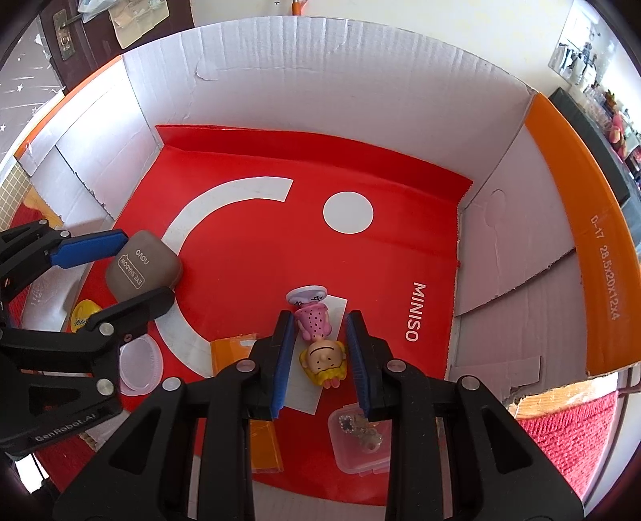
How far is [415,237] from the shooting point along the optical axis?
150 mm

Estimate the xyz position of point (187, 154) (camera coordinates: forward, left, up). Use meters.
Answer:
(0.176, 0.111, 0.101)

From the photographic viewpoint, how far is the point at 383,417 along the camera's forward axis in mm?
67

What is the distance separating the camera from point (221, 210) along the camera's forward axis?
15.9 centimetres

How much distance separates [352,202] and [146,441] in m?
0.164

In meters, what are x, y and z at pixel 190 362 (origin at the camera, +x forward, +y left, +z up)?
(0.129, 0.076, -0.055)

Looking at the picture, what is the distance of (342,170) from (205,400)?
158mm

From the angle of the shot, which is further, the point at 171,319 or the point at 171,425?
the point at 171,319

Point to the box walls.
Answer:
(321, 80)

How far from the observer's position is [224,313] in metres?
0.138

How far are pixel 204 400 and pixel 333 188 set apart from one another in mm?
145

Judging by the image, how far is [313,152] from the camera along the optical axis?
0.158 metres

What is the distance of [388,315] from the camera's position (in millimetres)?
136

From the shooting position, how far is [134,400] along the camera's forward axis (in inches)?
4.49

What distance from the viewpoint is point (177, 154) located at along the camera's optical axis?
17.7 cm

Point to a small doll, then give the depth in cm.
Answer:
[321, 345], 10.7 cm

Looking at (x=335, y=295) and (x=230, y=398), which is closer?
(x=230, y=398)

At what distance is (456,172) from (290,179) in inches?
4.56

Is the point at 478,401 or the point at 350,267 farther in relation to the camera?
the point at 350,267

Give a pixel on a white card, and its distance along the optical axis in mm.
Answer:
[339,305], 138 mm
